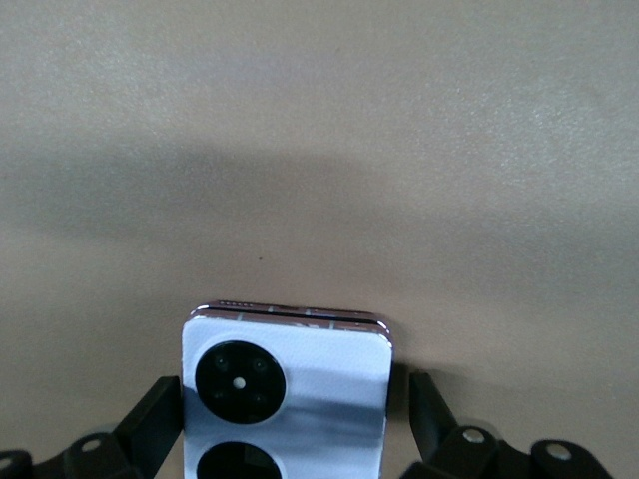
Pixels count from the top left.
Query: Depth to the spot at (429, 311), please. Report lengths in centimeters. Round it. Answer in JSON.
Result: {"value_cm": 14}
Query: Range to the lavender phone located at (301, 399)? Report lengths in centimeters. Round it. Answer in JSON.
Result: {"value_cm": 13}
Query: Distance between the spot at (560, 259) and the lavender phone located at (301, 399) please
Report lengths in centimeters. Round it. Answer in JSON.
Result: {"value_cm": 10}
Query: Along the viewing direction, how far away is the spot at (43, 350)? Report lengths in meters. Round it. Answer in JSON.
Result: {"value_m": 0.15}
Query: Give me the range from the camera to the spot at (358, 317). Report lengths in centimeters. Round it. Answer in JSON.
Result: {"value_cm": 14}
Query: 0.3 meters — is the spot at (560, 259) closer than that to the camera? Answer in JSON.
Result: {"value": true}
